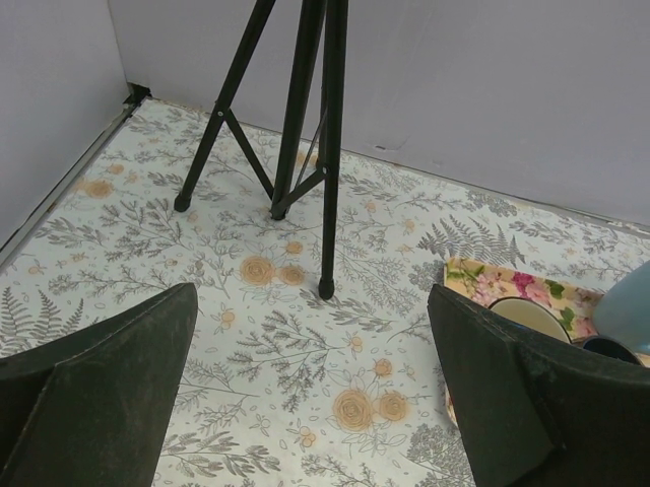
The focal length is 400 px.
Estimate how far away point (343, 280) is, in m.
0.471
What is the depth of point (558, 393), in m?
0.072
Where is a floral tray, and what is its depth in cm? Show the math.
Pixel: (483, 283)
Edges: (444, 275), (590, 317)
Span in pixels = √((590 - 444)² + (317 - 275)²) = 152 px
Physical span ≈ 19.5 cm
Distance from the camera = focal length × physical span / span in pixels = 400 × 19.5 / 152 = 51.3 cm
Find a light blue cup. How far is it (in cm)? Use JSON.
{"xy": [622, 315], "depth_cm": 45.3}
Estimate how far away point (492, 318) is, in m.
0.107
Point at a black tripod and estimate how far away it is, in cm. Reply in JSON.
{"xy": [306, 50], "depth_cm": 32.8}
